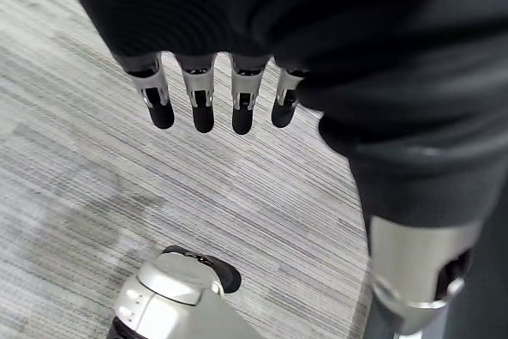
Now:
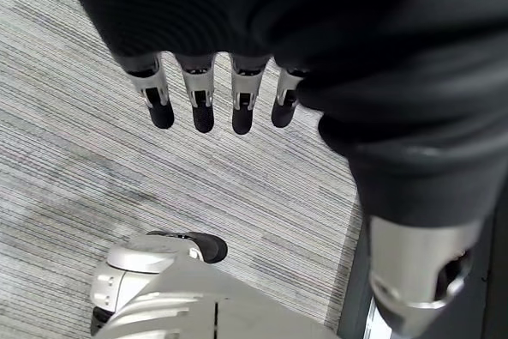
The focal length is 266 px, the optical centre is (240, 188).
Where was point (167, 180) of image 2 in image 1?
[188, 206]
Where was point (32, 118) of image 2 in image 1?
[67, 142]
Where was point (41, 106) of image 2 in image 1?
[76, 131]
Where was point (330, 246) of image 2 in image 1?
[349, 282]
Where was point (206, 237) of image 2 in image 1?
[222, 264]
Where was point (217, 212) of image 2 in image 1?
[234, 240]
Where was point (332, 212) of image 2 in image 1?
[352, 247]
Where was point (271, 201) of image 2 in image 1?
[289, 231]
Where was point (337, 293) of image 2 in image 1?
[355, 332]
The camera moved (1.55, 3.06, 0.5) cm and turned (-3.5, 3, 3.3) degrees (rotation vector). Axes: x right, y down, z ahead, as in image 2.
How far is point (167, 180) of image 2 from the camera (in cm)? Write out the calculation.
In image 1: (188, 206)
Lens distortion: small
Without the rotation = (188, 206) rotated by (3.5, -3, -3.3) degrees = (174, 193)
Disparity in y = 193 - 180 = 13 px
Pixels from centre = 193 - 188 = 5 px
Depth = (focal length * move down - pixels from centre * move ahead) / disparity = (266 * 3.06 - 5 * 0.5) / 13 = (813.96 - 2.5) / 13 = 811.46 / 13 = 62.4 cm
